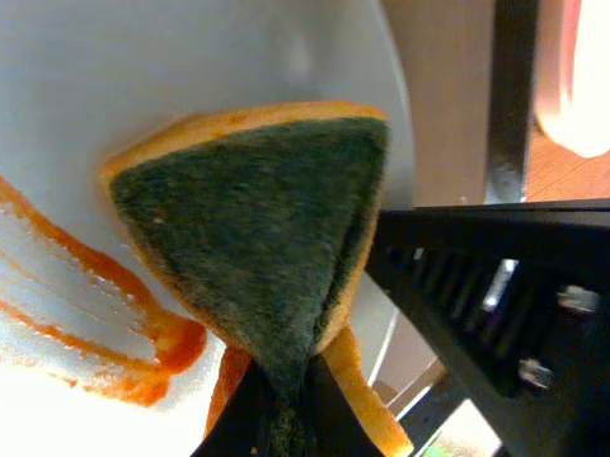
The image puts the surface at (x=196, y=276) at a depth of 8 cm.
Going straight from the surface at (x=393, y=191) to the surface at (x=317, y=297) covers 8 cm.
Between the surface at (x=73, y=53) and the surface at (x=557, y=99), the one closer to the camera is the surface at (x=73, y=53).
